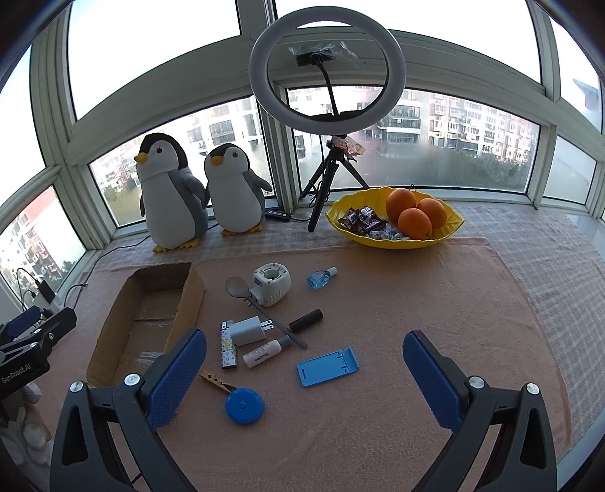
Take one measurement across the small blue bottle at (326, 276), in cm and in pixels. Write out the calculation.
Real size ≈ 5.7 cm
Opposite edges: (307, 283), (337, 273)
Apparent size = √((337 − 307)² + (283 − 273)²) = 32 px
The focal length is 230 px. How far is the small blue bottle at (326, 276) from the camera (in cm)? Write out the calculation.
Depth = focal length × real size / apparent size = 230 × 5.7 / 32 = 41.0 cm
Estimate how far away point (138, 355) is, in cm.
31.4
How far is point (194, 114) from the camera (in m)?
0.45
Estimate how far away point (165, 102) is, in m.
0.37
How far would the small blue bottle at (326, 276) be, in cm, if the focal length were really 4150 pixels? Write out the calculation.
Depth = focal length × real size / apparent size = 4150 × 5.7 / 32 = 739.2 cm
